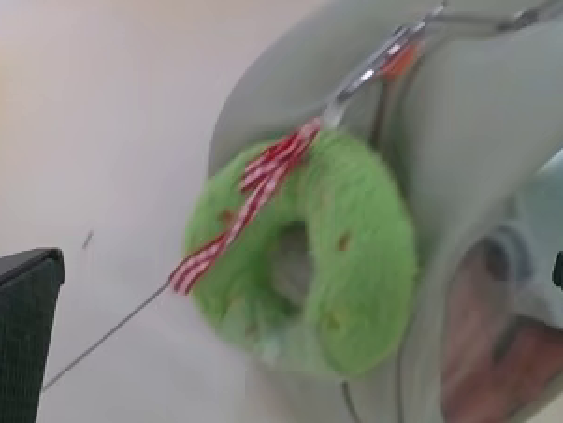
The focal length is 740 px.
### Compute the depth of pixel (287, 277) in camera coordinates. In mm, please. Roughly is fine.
178 millimetres

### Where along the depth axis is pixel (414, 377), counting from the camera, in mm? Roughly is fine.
184 millimetres

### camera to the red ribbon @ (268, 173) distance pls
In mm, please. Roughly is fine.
164 millimetres

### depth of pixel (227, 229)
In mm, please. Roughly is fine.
168 millimetres

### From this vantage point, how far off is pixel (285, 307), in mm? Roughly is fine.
178 millimetres

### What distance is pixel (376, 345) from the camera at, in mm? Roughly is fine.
157 millimetres

